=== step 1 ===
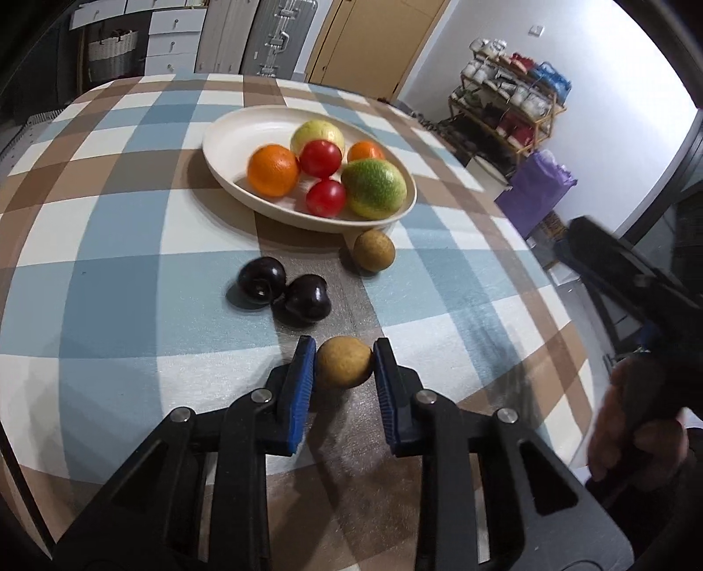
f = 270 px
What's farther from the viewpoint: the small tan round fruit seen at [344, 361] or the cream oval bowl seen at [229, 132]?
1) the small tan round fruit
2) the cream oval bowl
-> 2)
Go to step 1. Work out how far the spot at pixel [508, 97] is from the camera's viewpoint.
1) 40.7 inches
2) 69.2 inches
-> 1)
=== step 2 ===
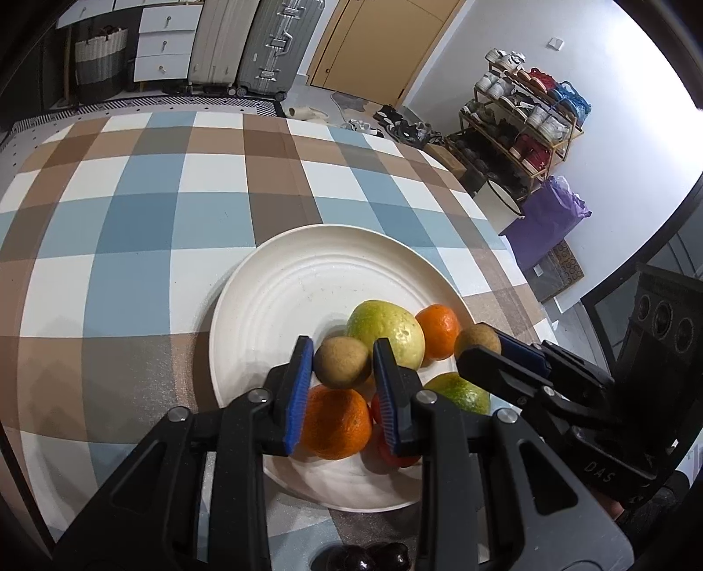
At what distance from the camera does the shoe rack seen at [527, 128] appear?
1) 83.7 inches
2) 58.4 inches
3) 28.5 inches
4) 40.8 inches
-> 4)
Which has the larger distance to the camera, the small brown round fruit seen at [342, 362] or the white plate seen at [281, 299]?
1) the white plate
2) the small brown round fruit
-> 1)
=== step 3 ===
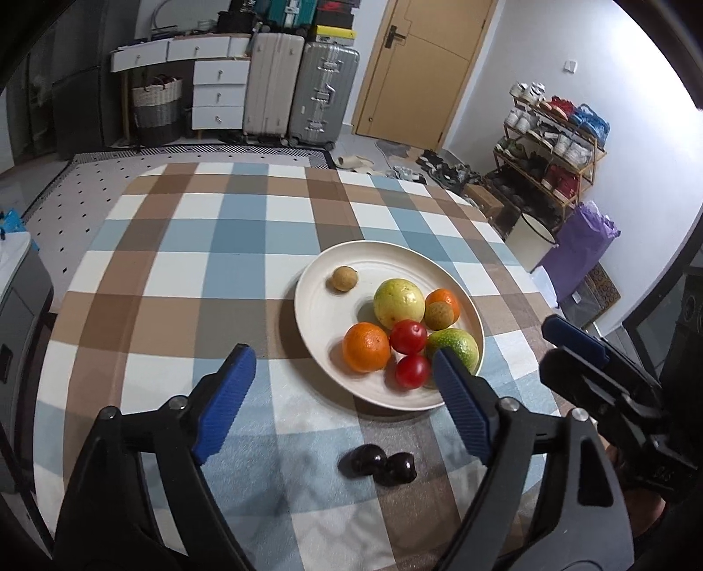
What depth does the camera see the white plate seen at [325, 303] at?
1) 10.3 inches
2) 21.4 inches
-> 1)
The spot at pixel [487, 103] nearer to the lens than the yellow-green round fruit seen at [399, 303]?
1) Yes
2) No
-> 2)
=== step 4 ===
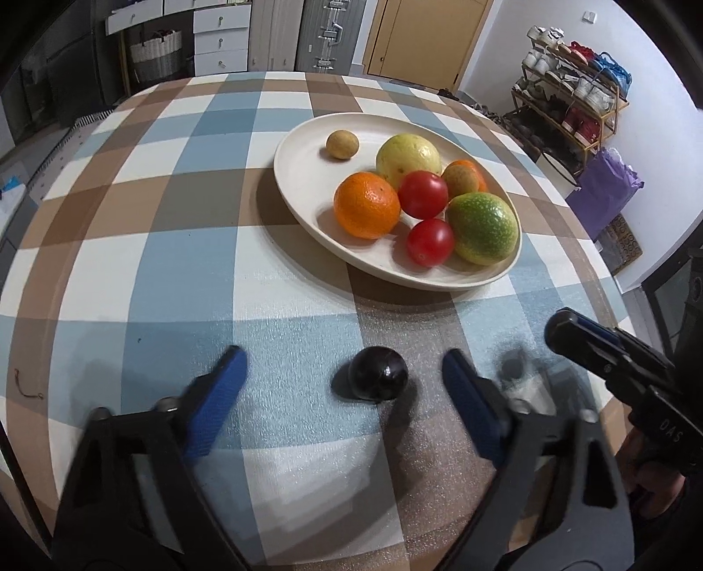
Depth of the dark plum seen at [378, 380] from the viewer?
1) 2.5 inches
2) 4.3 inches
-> 2)
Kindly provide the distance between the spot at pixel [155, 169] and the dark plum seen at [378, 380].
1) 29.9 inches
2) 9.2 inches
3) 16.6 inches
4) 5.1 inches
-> 2)
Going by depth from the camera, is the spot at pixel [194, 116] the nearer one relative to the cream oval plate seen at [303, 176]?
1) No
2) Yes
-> 1)
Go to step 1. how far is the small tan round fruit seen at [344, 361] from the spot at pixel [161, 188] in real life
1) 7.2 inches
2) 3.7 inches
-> 1)
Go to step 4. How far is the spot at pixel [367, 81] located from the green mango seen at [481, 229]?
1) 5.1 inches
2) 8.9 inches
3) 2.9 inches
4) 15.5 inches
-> 4)
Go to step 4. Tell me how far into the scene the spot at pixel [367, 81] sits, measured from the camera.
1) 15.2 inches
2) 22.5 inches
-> 1)
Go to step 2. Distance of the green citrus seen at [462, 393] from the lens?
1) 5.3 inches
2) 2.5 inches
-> 1)
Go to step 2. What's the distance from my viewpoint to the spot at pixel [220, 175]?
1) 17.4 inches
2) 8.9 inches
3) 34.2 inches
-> 2)
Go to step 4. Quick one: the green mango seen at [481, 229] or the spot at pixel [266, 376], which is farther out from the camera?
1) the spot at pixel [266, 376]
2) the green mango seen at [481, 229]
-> 2)
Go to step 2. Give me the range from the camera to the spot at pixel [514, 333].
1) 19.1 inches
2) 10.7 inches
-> 2)
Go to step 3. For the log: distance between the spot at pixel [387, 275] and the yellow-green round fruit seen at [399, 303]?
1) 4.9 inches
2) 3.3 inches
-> 2)
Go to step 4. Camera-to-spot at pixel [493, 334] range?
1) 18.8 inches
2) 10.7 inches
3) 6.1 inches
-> 3)
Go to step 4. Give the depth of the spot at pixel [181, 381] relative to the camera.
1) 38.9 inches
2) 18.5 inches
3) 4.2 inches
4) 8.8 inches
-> 3)
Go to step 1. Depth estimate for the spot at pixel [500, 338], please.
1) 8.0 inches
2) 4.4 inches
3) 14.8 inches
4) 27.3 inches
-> 1)
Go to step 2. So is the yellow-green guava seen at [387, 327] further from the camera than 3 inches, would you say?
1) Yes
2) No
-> 1)
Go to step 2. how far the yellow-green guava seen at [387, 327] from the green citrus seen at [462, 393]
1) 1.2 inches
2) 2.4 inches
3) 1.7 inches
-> 2)
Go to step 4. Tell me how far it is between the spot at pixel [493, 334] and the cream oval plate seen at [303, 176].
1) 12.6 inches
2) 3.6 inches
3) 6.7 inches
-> 3)
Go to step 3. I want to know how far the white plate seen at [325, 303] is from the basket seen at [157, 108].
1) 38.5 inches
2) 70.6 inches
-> 2)
